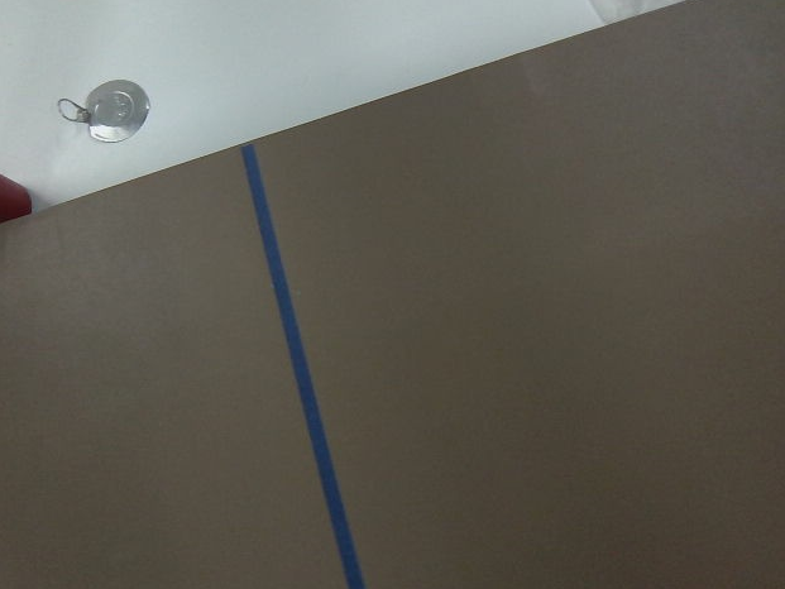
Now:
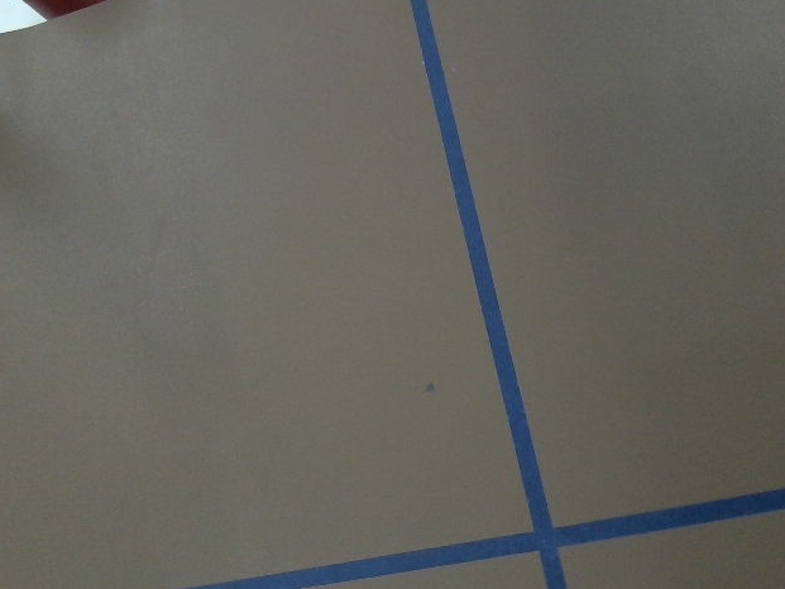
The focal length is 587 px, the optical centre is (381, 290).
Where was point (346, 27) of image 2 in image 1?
[247, 226]
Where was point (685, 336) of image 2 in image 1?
[555, 505]
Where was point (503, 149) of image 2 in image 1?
[387, 335]
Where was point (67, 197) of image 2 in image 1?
[0, 391]
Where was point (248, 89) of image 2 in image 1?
[162, 285]
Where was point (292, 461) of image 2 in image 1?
out of view
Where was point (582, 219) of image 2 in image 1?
[458, 398]
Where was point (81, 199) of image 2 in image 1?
[12, 392]
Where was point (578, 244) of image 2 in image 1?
[456, 422]
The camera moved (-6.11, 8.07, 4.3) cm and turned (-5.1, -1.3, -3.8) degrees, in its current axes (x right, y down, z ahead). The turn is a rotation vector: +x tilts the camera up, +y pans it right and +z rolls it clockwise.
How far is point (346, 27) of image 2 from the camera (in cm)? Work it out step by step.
Match in image 1: (247, 226)
Lens distortion: small
Without the rotation = (247, 226) rotated by (5.1, 1.3, 3.8) degrees = (265, 165)
Disparity in y = 165 − 27 = 138 px
Pixels from centre = 165 − 290 = -125 px
Depth = (focal length × move down − pixels from centre × move ahead) / disparity = (587 × 8.07 − (-125) × 4.3) / 138 = (4737.09 − (-537.5)) / 138 = 5274.59 / 138 = 38.2 cm
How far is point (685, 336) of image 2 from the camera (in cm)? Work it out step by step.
Match in image 1: (555, 505)
Lens distortion: small
Without the rotation = (555, 505) rotated by (5.1, 1.3, 3.8) degrees = (552, 460)
Disparity in x = 552 − 685 = -133 px
Pixels from centre = 552 − 381 = 171 px
Depth = (focal length × move right − pixels from centre × move ahead) / disparity = (587 × (-6.11) − 171 × 4.3) / (-133) = (-3586.57 − 735.3) / (-133) = -4321.87 / (-133) = 32.5 cm
